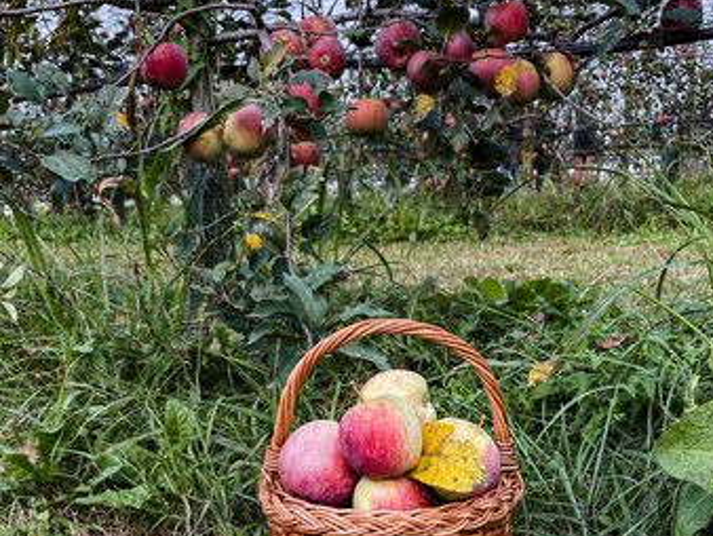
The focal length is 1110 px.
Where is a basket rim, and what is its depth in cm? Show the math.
Position in the image: (389, 520)
Opposite edges: (264, 511), (513, 507)
Apparent span = sqrt((513 - 264)**2 + (511 - 507)**2) = 249 px
Physical span ~ 19.1 cm
Distance from the camera = focal length * physical span / apparent span = 1110 * 19.1 / 249 = 85.1 cm
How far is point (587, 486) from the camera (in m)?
1.100
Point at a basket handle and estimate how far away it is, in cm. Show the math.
Position in the image: (376, 330)
Opposite edges: (290, 374), (488, 366)
Apparent span = sqrt((488 - 290)**2 + (374 - 366)**2) = 198 px
Physical span ~ 16.7 cm
Distance from the camera = focal length * physical span / apparent span = 1110 * 16.7 / 198 = 93.6 cm
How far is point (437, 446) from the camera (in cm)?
89.6
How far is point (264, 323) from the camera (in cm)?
111.1
